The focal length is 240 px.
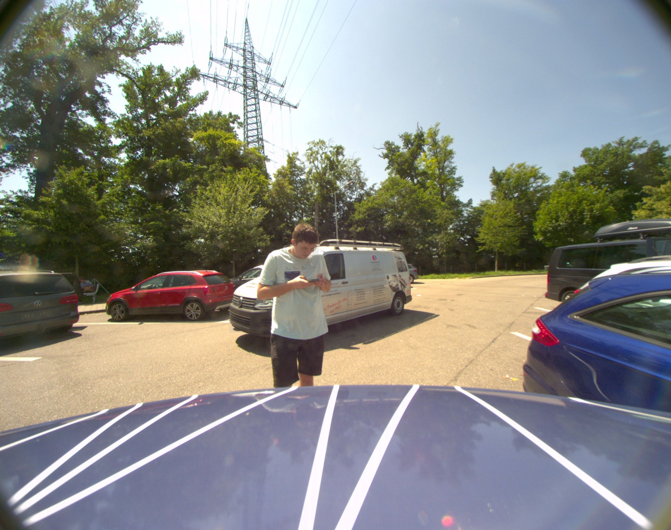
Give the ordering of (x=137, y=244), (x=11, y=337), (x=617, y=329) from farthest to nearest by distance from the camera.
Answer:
1. (x=137, y=244)
2. (x=11, y=337)
3. (x=617, y=329)

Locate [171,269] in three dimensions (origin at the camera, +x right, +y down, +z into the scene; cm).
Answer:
(-1412, 14, 2012)

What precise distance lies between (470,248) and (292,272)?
38916mm

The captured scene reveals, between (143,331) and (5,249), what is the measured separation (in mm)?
18879

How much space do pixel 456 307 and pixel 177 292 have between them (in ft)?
29.8

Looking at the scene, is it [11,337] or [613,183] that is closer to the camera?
[11,337]

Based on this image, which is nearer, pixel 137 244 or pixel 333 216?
pixel 137 244

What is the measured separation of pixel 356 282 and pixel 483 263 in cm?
3619

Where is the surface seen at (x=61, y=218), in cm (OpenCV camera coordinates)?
(-1308, -235, 1119)

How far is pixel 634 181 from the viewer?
151 feet

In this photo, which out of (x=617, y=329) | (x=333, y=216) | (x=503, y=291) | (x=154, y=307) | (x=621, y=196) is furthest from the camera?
(x=621, y=196)

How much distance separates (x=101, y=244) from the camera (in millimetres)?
12623

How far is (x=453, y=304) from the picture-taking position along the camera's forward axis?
9.16 m

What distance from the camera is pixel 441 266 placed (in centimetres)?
3227

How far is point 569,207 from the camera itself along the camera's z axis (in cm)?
2415

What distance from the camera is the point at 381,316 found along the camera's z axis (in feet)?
24.1

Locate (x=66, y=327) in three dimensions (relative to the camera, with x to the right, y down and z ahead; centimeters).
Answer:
(-642, 142, 559)

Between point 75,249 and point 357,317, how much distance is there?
1475 centimetres

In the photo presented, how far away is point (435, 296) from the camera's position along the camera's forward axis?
11.2 metres

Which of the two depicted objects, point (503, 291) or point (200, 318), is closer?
point (200, 318)

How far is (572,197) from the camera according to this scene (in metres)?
24.5

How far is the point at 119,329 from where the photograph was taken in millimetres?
6780

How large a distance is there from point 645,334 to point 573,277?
6.95 metres
